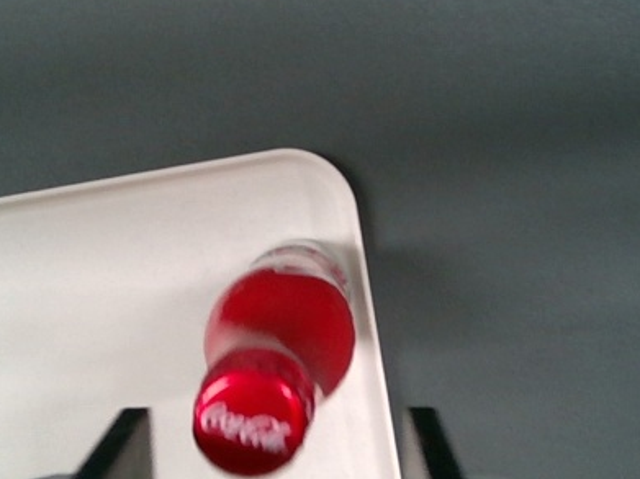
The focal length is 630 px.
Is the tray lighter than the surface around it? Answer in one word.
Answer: Yes
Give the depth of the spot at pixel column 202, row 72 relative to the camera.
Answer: 0.311 m.
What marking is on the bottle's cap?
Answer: The cap has white, cursive Coca-Cola lettering on it.
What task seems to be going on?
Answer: The gripper seems to be picking up or placing a bottle on a tray.
